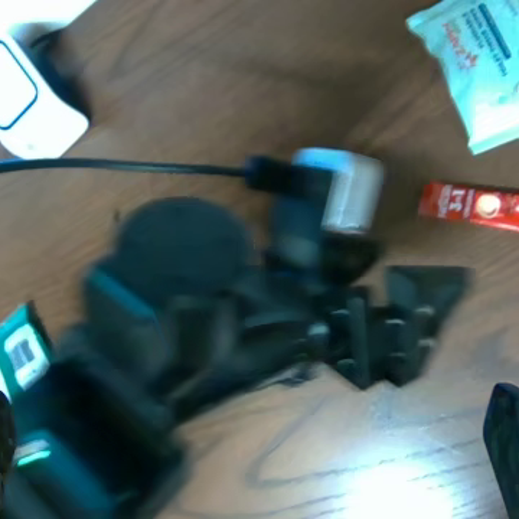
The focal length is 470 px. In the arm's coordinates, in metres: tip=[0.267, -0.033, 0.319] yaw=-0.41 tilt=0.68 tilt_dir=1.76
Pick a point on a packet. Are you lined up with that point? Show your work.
Packet: at (515, 88)
Going straight down, the gripper lands at: (376, 355)
Error right in the image ≈ 0.089 m
Error up in the image ≈ 0.191 m
Image right, in the arm's axes = (cos(yaw), sin(yaw)) = (cos(-0.41), sin(-0.41)) = (0.917, -0.399)
Image up, in the arm's axes = (-sin(yaw), cos(yaw)) = (0.399, 0.917)
Move = error right × image right + error up × image up = 0.089 × (0.917, -0.399) + 0.191 × (0.399, 0.917) = (0.158, 0.140) m
New position = tip + move = (0.267, -0.033) + (0.158, 0.140) = (0.425, 0.107) m
Length of the move = √(0.158² + 0.140²) = 0.211 m
Lined up (within 0.02 m)? 0.211 ≥ 0.02, so no
